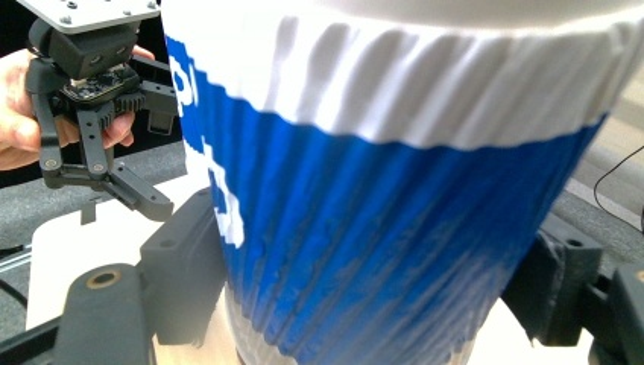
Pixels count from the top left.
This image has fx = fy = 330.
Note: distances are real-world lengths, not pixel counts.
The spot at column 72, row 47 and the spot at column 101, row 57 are 1.8 centimeters apart.
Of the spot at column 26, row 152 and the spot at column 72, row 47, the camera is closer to the spot at column 72, row 47.
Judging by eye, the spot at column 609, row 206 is 140.6 centimeters from the camera.
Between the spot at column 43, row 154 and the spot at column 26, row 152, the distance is 9.9 centimeters.
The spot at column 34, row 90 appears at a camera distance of 19.8 centimeters.
